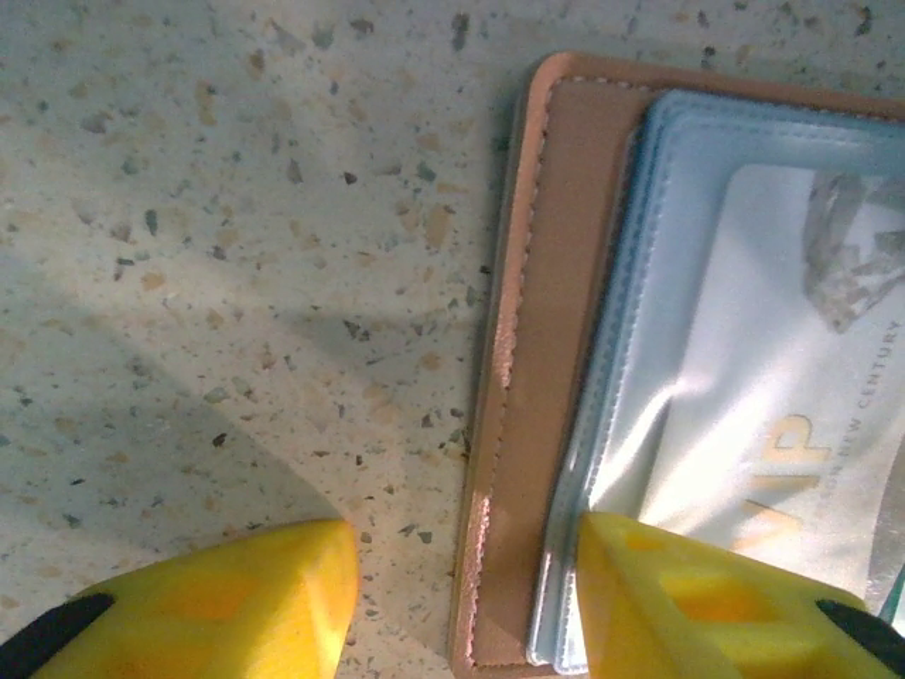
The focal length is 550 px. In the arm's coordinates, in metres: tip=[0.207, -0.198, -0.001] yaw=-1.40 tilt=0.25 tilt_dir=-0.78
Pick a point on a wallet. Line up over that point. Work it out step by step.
Wallet: at (586, 102)
Where the gripper would land: (460, 541)
Offset right in the picture ≈ 0.017 m
Offset up in the picture ≈ 0.068 m
Picture right, in the arm's axes = (cos(yaw), sin(yaw)) = (cos(-1.40), sin(-1.40)) = (0.170, -0.985)
Picture up, in the arm's axes = (-sin(yaw), cos(yaw)) = (0.985, 0.170)
Move = offset right * picture right + offset up * picture up = 0.017 * (0.170, -0.985) + 0.068 * (0.985, 0.170) = (0.070, -0.005) m
Target = tip + move = (0.207, -0.198) + (0.070, -0.005) = (0.277, -0.203) m
Distance to move = sqrt(0.070^2 + (-0.005)^2) = 0.070 m
Lined up to begin with (within 0.02 m)? 0.070 >= 0.02, so no
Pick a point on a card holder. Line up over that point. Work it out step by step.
Card holder: at (648, 403)
Where the gripper would land: (460, 541)
Offset right in the picture ≈ 0.030 m
Offset up in the picture ≈ 0.024 m
Picture right, in the arm's axes = (cos(yaw), sin(yaw)) = (cos(-1.40), sin(-1.40)) = (0.170, -0.985)
Picture up, in the arm's axes = (-sin(yaw), cos(yaw)) = (0.985, 0.170)
Move = offset right * picture right + offset up * picture up = 0.030 * (0.170, -0.985) + 0.024 * (0.985, 0.170) = (0.029, -0.025) m
Target = tip + move = (0.207, -0.198) + (0.029, -0.025) = (0.236, -0.223) m
Distance to move = sqrt(0.029^2 + (-0.025)^2) = 0.038 m
Lined up to begin with (within 0.02 m)? 0.038 >= 0.02, so no
